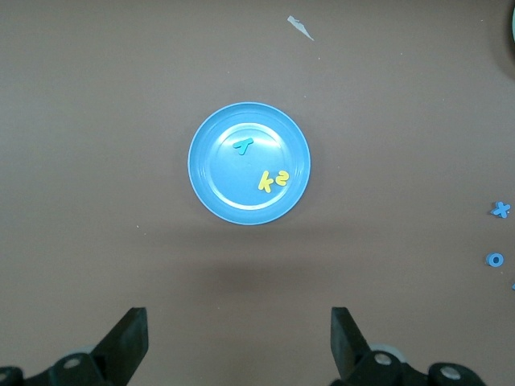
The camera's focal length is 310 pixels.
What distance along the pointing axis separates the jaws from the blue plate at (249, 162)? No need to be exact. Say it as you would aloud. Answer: Thirty-seven centimetres
